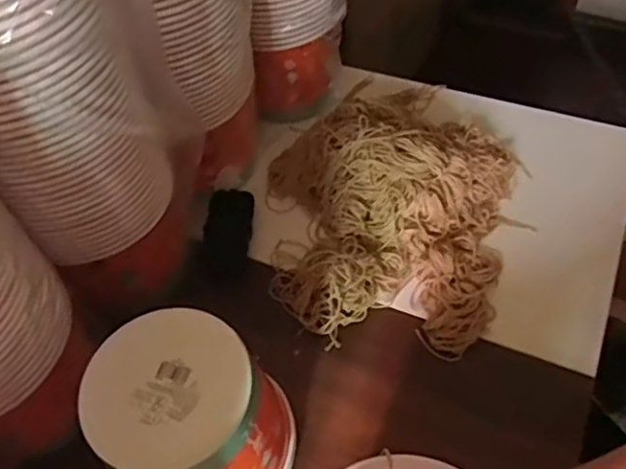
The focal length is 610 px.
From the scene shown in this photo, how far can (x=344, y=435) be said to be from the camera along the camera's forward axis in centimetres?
56.7

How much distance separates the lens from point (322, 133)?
70.7cm

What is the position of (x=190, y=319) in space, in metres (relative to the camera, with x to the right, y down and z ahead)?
(-0.098, 0.068, 0.487)

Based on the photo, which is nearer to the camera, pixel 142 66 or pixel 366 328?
pixel 142 66

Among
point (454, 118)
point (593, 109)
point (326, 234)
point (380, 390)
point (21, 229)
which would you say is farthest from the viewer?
point (593, 109)

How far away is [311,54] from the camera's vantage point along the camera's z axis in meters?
0.72

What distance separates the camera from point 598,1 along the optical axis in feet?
6.15

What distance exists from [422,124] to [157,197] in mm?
326

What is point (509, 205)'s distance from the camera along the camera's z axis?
0.71 metres

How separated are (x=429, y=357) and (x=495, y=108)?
36.0cm

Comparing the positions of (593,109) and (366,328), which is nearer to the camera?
(366,328)

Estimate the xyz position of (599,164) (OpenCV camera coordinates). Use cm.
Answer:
(33.3, -8.2, 72.0)

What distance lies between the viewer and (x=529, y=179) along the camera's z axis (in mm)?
725

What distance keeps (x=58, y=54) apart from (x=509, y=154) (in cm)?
53.9

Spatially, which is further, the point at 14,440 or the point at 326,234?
the point at 326,234

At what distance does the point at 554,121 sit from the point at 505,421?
1.319 feet

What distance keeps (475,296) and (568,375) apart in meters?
0.11

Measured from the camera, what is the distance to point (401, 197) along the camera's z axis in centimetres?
66.2

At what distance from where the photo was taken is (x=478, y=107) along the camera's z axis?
2.602 feet

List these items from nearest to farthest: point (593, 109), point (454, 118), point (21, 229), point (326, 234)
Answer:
point (21, 229) → point (326, 234) → point (454, 118) → point (593, 109)

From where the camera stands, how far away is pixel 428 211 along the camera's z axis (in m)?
0.67

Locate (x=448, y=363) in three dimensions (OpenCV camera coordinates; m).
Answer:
(0.133, 0.127, 0.606)

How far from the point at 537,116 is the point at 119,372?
1.962ft
